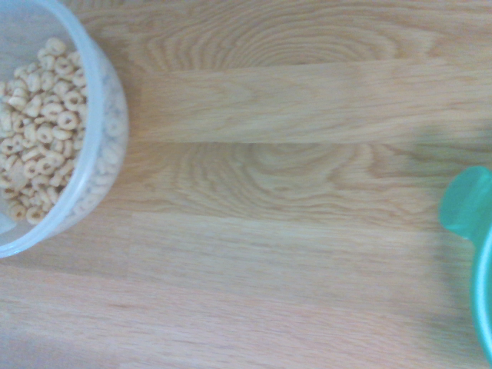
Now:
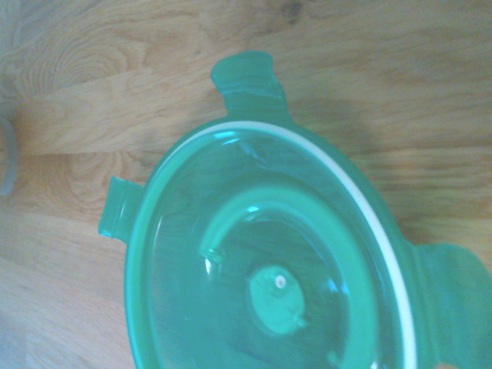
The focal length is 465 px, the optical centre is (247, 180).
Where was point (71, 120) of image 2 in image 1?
[265, 104]
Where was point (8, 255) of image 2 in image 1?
[81, 266]
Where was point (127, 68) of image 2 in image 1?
[395, 56]
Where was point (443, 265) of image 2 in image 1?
out of view
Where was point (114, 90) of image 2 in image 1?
[363, 76]
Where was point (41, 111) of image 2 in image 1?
[193, 88]
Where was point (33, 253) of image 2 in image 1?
[154, 261]
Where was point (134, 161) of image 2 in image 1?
[398, 155]
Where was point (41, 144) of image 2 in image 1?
[187, 128]
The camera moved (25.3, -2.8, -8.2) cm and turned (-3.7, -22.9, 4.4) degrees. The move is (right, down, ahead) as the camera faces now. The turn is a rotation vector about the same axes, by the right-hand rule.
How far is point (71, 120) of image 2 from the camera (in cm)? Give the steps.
Match in image 1: (265, 104)
Lens distortion: small
With the camera's turn undone = (265, 104) rotated by (3.7, 22.9, -4.4) degrees = (458, 54)
Disparity in x = 458 - 71 = 387 px
Pixels from centre = 458 - 247 = 211 px
Depth = (focal length * move right - pixels from centre * move ahead) / disparity = (465 * 25.3 - 211 * (-8.2)) / 387 = (11764.5 - (-1730.2)) / 387 = 13494.7 / 387 = 34.9 cm
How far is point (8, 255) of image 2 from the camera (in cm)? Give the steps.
Match in image 1: (81, 266)
Lens distortion: small
With the camera's turn undone = (81, 266) rotated by (3.7, 22.9, -4.4) degrees = (279, 236)
Disparity in x = 279 - 8 = 271 px
Pixels from centre = 279 - 247 = 32 px
Depth = (focal length * move right - pixels from centre * move ahead) / disparity = (465 * 25.3 - 32 * (-8.2)) / 271 = (11764.5 - (-262.4)) / 271 = 12026.9 / 271 = 44.4 cm
